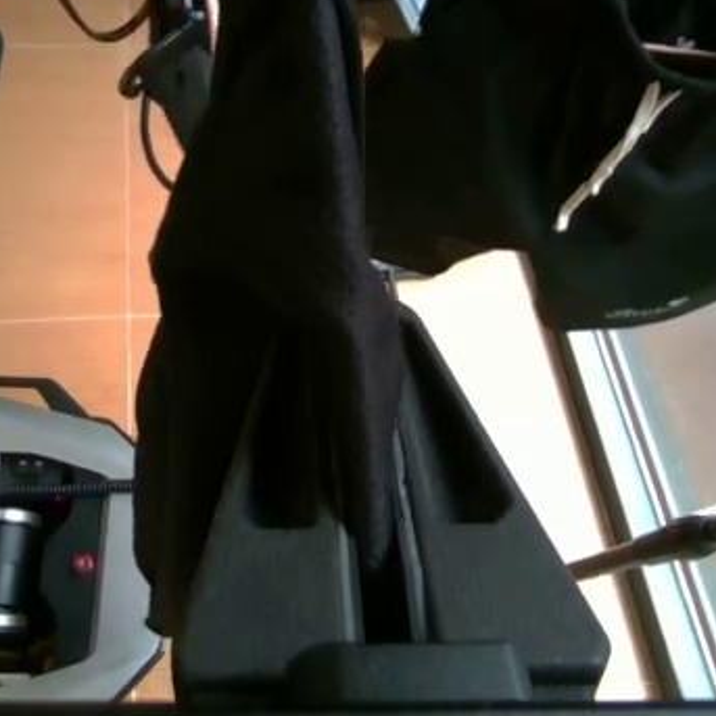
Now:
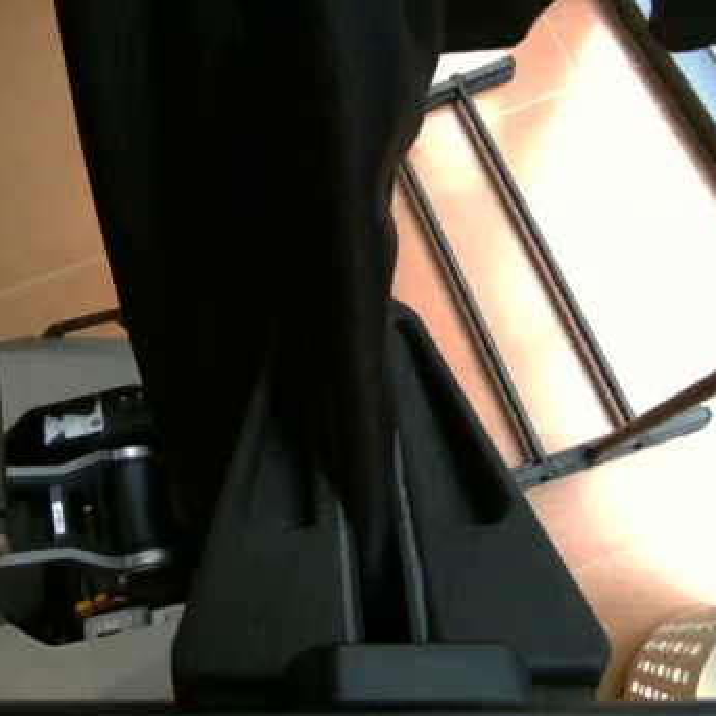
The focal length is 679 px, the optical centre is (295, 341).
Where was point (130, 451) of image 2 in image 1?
[13, 514]
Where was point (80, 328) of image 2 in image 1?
[1, 387]
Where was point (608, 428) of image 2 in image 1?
hidden
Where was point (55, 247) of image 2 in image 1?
out of view
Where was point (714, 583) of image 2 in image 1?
out of view
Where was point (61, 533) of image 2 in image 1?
out of view
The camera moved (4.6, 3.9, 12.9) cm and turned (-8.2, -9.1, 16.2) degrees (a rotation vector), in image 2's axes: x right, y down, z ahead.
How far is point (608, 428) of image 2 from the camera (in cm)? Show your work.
In image 1: hidden, so can't triangulate
Depth by eye: about 107.0 cm
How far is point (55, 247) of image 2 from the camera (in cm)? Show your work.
In image 1: out of view, so can't triangulate
Depth by eye: about 133.0 cm
